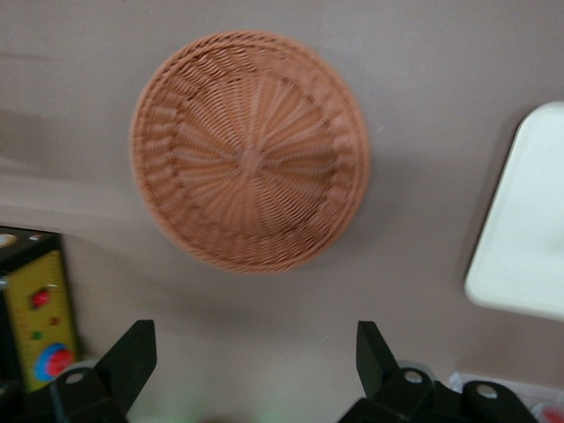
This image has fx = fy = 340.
Which is more close to camera, the yellow box at (40, 317) or the tray at (530, 229)?
The tray
Give me the range from the camera to the spot at pixel (471, 245). (Unit: centimetres)
Approx. 45.9cm
Find the distance between the tray at (530, 229) and the spot at pixel (54, 114). (Unit: centimetres)
Approx. 66.8cm
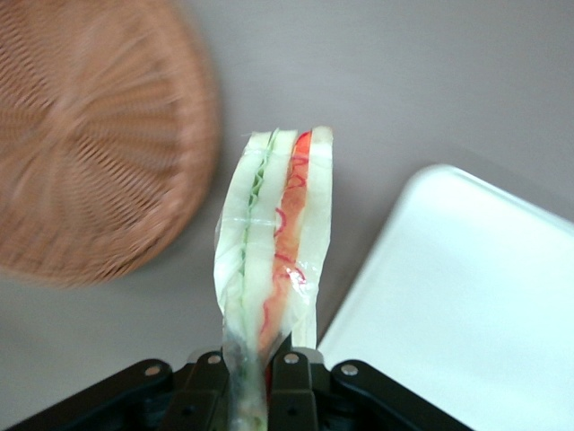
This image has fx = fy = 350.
Which is more close to camera, the spot at pixel (482, 223) or the sandwich at (274, 250)?
The sandwich at (274, 250)
Give me the range from the camera to the spot at pixel (181, 127). (Unit: centimetres)
Approx. 30.9cm
Find the distance between the spot at pixel (181, 127) and the sandwich at (274, 250). (Unit: centimetres)
Approx. 21.3cm
